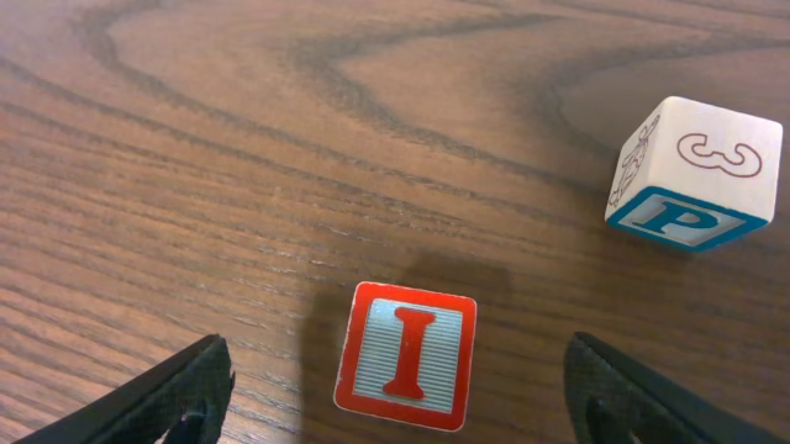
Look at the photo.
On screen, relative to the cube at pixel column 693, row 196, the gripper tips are lower.
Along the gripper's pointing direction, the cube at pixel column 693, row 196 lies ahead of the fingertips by 2.4 cm.
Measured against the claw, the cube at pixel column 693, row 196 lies right.
